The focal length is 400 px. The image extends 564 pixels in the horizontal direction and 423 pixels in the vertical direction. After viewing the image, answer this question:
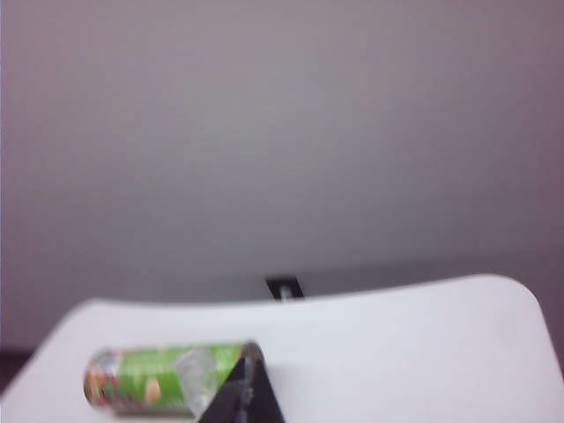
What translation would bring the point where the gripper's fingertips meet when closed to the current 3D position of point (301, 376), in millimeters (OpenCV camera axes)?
(26, 153, 364)

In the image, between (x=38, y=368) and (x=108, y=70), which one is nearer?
(x=38, y=368)

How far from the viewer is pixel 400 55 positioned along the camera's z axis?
25.34 inches

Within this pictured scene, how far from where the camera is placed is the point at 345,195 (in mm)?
834

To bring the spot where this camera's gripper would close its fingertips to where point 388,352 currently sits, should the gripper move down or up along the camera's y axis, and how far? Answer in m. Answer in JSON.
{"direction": "down", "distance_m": 0.121}

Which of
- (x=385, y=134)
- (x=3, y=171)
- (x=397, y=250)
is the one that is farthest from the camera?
(x=3, y=171)

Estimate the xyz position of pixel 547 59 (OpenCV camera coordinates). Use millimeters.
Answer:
(389, -225, 598)

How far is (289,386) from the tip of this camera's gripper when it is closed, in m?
0.39

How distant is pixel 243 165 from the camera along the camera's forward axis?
849 mm

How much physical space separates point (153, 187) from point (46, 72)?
31.6 centimetres

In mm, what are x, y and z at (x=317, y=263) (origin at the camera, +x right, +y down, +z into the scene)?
(75, 129, 974)

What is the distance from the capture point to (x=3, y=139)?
0.98m

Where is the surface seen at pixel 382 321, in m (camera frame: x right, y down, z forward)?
(0.115, 0.134, 0.485)

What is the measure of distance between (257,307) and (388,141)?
38.6 cm

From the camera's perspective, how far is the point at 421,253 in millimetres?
881

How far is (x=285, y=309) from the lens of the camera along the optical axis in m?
0.55

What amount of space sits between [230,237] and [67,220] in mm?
492

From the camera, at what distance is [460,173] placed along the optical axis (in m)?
0.74

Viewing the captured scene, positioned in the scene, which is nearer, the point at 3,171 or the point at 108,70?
the point at 108,70

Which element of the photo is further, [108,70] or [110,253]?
[110,253]

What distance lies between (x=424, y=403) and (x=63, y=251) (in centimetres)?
116.6

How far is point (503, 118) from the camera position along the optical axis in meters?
0.67

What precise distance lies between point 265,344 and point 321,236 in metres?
0.43

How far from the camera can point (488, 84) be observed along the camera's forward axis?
0.64 meters

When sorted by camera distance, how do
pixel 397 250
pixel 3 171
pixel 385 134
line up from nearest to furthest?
pixel 385 134 < pixel 397 250 < pixel 3 171

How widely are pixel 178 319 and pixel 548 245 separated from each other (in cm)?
70.9

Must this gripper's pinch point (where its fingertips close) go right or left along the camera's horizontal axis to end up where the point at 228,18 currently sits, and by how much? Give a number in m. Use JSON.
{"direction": "left", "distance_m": 0.088}
